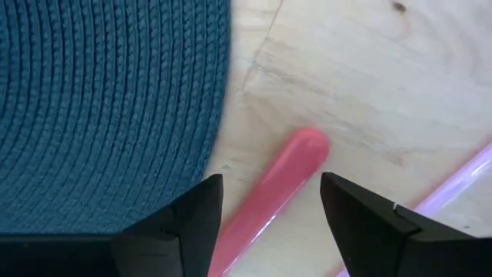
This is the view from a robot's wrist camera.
fingertips to the pink handle located at [301, 158]	right: 1.6 cm / up: 0.6 cm / forward: 1.3 cm
sideways alignment to the pink straw located at [462, 179]	right: 9.0 cm
tool tip to the pink straw located at [462, 179] along axis	0.6 cm
